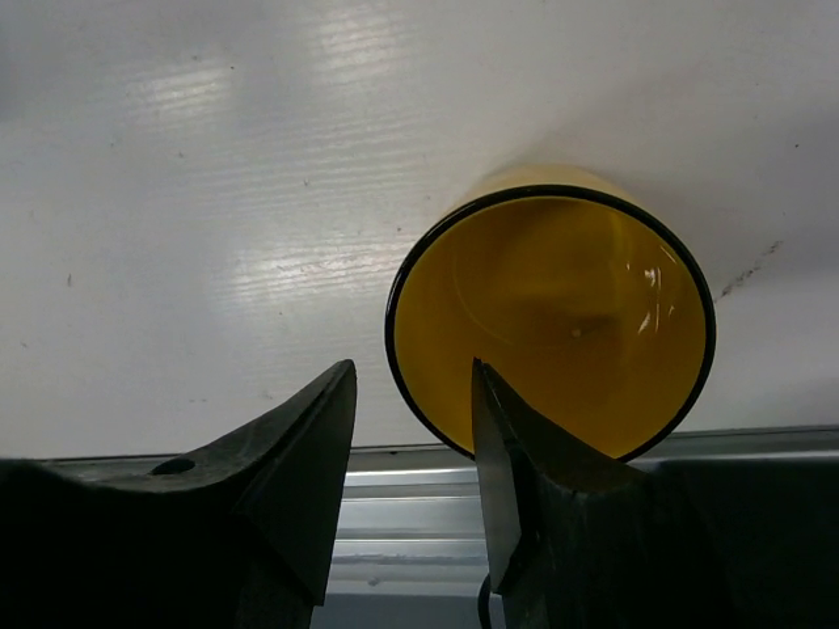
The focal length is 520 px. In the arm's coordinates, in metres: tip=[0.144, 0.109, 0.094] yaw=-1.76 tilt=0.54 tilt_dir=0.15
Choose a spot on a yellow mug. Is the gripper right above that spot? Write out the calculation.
Yellow mug: pixel (551, 328)
Going straight down, the gripper lands at: (437, 324)
Offset right in the image ≈ 0.041 m
Offset up in the image ≈ -0.012 m
Image right, in the arm's axes = (cos(yaw), sin(yaw)) = (cos(-1.76), sin(-1.76)) = (-0.188, -0.982)
Image up, in the arm's axes = (-sin(yaw), cos(yaw)) = (0.982, -0.188)
Move = offset right × image right + offset up × image up = 0.041 × (-0.188, -0.982) + (-0.012) × (0.982, -0.188) = (-0.019, -0.038) m
Goal = tip + move = (0.144, 0.109) + (-0.019, -0.038) = (0.125, 0.071) m
Distance to move = √((-0.019)² + (-0.038)²) = 0.042 m
Lined up (within 0.02 m)? 0.042 ≥ 0.02, so no
